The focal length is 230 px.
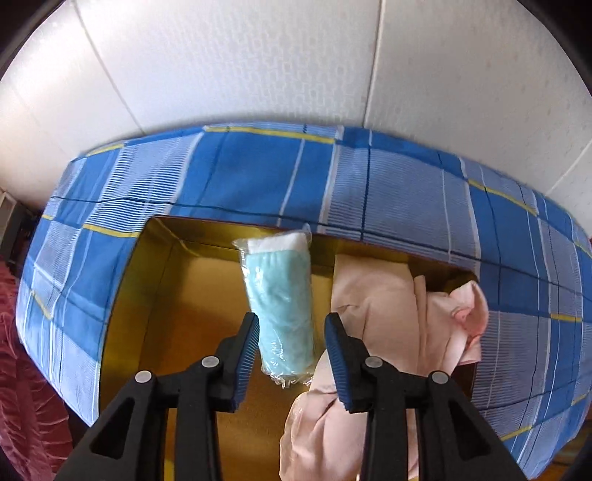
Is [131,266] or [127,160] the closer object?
[131,266]

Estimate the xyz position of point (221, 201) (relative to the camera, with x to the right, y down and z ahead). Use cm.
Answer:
(-7.1, -5.4, 21.8)

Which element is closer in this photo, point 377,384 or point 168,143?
point 377,384

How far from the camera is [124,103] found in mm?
214

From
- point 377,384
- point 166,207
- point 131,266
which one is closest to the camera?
point 377,384

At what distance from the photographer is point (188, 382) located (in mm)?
63

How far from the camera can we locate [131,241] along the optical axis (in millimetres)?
215

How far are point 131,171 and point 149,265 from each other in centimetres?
17.6

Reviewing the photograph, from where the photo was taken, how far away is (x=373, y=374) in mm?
68

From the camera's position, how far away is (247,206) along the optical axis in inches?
8.44

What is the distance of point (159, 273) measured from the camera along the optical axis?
0.200 m

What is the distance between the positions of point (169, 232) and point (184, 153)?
0.396ft

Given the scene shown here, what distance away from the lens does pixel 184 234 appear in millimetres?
199

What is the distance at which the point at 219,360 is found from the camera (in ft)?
0.248

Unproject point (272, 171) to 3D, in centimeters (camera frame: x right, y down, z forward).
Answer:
(-2.0, -8.7, 22.6)

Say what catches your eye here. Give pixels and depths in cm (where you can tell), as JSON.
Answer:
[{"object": "wrapped turquoise cloth roll", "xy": [282, 303]}, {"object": "yellow box", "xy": [147, 296], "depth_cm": 18.6}]

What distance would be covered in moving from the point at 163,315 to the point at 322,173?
21.4cm

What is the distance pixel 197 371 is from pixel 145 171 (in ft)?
0.940
